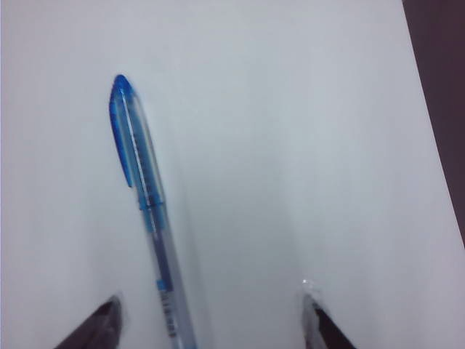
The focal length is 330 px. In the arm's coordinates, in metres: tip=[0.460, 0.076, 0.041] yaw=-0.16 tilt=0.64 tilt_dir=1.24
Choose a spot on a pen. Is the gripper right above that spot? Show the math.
Pen: at (131, 134)
Where the gripper would land: (203, 253)
Error right in the image: about -0.038 m
Error up in the image: about 0.063 m
Image right, in the arm's axes = (cos(yaw), sin(yaw)) = (cos(-0.16), sin(-0.16)) = (0.987, -0.159)
Image up, in the arm's axes = (-sin(yaw), cos(yaw)) = (0.159, 0.987)
Move = error right * image right + error up * image up = -0.038 * (0.987, -0.159) + 0.063 * (0.159, 0.987) = (-0.027, 0.068) m
Target = tip + move = (0.460, 0.076) + (-0.027, 0.068) = (0.433, 0.144) m
Distance to move = sqrt((-0.027)^2 + 0.068^2) = 0.073 m
Lined up (within 0.02 m)? 0.073 >= 0.02, so no
